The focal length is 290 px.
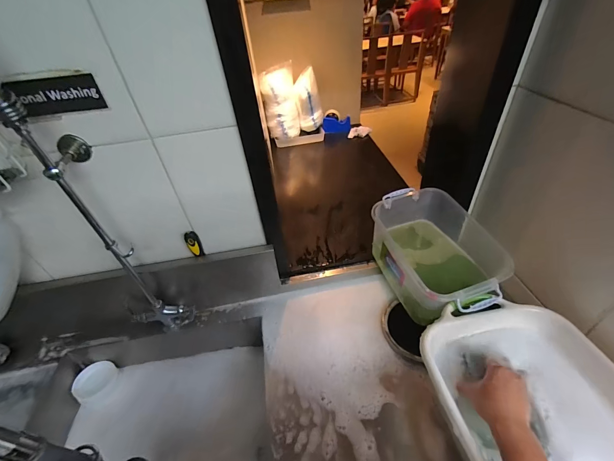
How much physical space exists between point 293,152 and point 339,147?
0.860 ft

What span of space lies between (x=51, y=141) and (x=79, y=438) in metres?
0.79

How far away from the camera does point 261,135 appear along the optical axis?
0.63 metres

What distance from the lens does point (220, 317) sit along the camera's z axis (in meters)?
0.90

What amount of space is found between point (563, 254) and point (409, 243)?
0.37 m

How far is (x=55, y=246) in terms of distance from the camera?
2.507 feet

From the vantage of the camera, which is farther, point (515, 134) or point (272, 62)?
point (272, 62)

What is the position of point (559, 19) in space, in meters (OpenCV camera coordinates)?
(0.472, -0.394, 0.548)

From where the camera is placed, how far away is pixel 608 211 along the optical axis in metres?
0.54

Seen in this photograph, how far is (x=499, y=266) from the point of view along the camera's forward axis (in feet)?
2.35

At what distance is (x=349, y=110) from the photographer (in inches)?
66.61

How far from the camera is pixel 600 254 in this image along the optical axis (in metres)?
0.56

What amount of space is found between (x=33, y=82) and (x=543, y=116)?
3.281 ft

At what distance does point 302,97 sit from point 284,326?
1.17 meters

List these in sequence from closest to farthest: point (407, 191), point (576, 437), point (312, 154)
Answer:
point (576, 437), point (407, 191), point (312, 154)

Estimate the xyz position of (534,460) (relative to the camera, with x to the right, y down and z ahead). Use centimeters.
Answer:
(32.0, 32.3, 41.3)

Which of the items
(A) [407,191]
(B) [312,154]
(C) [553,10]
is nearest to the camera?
(C) [553,10]

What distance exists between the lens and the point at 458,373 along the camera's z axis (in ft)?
1.99

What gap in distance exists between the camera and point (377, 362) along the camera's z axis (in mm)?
748

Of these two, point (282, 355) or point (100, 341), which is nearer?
point (282, 355)

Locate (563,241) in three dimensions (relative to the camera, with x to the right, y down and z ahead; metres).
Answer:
(0.557, 0.024, 0.637)

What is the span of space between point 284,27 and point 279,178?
0.74 metres

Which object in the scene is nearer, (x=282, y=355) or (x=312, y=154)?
(x=282, y=355)
